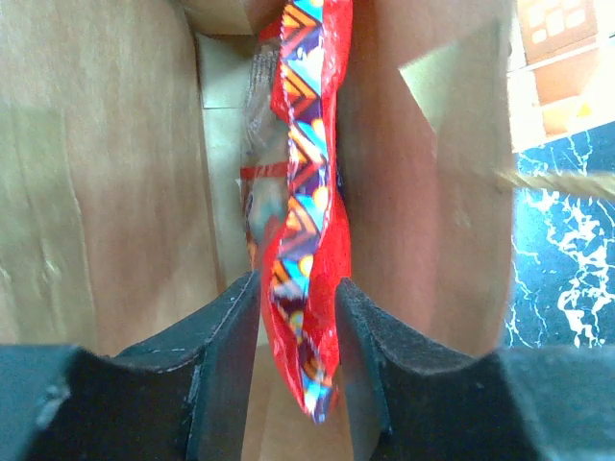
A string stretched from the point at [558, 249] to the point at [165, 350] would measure 41.9 cm.
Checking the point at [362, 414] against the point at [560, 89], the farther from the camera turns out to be the point at [560, 89].
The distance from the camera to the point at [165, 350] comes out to 7.2 cm.
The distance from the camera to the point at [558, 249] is 37.7 cm.
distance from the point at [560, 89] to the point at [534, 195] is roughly 10.3 cm
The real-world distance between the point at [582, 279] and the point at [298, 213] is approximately 38.3 cm.
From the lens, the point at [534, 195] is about 36.5 cm away.
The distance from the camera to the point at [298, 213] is 14.3 cm.
